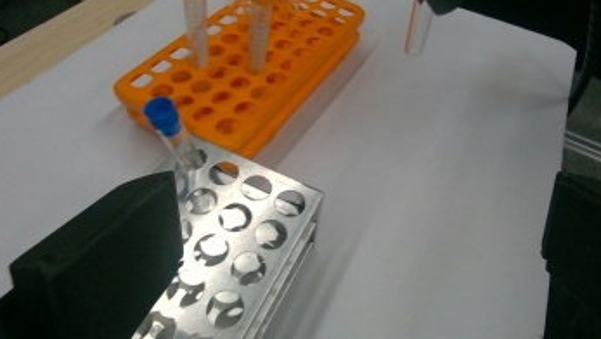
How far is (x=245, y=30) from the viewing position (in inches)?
14.95

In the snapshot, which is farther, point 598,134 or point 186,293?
point 598,134

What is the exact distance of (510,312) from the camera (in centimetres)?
26.9

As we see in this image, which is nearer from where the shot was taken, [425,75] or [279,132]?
[279,132]

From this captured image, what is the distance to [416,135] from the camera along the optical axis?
363 mm

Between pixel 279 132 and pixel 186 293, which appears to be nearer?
pixel 186 293

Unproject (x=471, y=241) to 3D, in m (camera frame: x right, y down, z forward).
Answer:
(0.142, 0.059, 0.301)

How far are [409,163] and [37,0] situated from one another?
72.83 inches

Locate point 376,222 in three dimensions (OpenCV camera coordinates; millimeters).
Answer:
(63, 44, 308)

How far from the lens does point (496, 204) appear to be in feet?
1.06

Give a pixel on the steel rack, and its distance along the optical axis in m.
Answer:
[238,244], 0.213 m

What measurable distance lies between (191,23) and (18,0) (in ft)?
5.79

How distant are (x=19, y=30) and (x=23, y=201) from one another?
60.70 inches

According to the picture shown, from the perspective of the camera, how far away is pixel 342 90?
394 mm

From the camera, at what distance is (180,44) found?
35.2cm

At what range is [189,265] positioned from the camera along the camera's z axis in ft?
0.67

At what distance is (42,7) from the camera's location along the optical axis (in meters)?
1.57

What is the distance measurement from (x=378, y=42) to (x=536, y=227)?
10.52 inches
